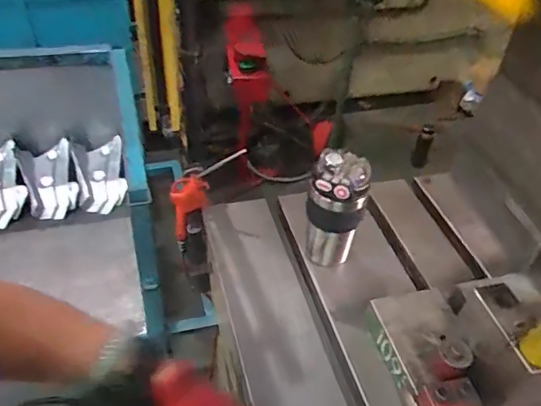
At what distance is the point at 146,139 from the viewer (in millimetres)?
1876

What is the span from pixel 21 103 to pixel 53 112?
0.095m

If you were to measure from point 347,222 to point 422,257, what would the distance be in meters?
0.175

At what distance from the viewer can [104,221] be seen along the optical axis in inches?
49.09

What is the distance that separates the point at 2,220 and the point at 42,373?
933mm

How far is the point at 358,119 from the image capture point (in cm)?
254.8

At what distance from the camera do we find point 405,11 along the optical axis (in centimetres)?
206.0

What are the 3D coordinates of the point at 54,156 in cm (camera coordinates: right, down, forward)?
(-54.6, -11.8, 123.1)

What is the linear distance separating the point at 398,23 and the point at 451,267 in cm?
163.4

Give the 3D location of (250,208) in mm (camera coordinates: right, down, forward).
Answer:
(-35, 9, 851)

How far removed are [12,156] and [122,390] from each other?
994 millimetres

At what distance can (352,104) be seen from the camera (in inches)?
97.80

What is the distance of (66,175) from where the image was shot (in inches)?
47.89

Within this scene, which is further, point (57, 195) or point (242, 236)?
point (57, 195)

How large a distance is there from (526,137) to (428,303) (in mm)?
478

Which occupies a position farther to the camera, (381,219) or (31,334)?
(381,219)

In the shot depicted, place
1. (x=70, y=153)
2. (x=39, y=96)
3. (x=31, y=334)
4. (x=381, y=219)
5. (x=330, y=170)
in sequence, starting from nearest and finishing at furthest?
1. (x=31, y=334)
2. (x=330, y=170)
3. (x=381, y=219)
4. (x=70, y=153)
5. (x=39, y=96)

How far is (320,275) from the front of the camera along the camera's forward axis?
0.842m

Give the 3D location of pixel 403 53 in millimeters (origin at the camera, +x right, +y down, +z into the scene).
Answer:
(619, -692, 2312)

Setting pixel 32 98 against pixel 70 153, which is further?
pixel 32 98

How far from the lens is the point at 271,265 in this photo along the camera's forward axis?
2.494 ft

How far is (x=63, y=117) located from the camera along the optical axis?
1.362 m

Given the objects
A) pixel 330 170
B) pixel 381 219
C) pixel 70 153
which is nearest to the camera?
pixel 330 170
